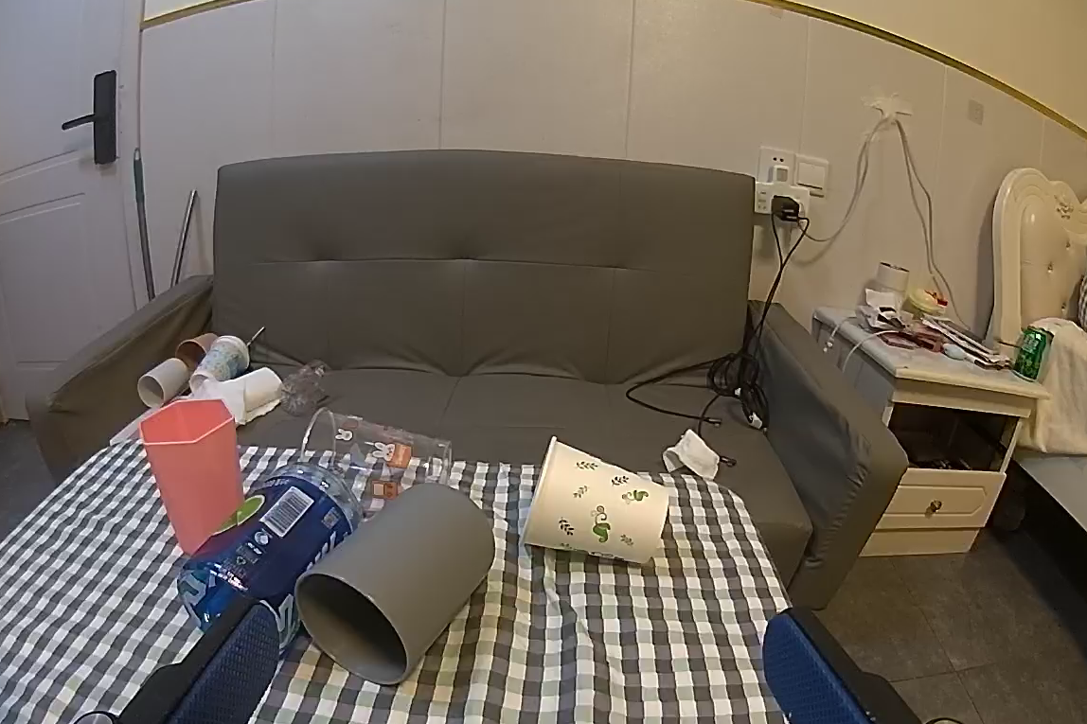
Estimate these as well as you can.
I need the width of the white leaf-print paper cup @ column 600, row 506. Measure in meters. 0.057 m
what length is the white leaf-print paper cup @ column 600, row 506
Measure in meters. 0.083 m
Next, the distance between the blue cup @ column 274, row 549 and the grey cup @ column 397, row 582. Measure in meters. 0.072 m
